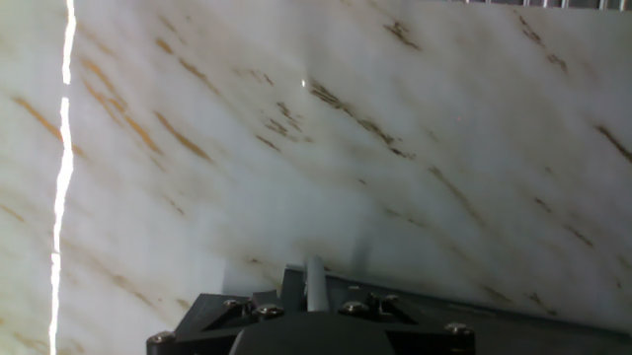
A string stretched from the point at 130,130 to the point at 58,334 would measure 0.23 m.
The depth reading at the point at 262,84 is 0.45 m.
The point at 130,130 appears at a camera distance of 0.45 m.
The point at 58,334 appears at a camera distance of 0.47 m.
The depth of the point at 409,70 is 0.45 m.
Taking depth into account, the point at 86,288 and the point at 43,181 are 0.12 m apart.
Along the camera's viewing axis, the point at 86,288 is 0.47 m out.
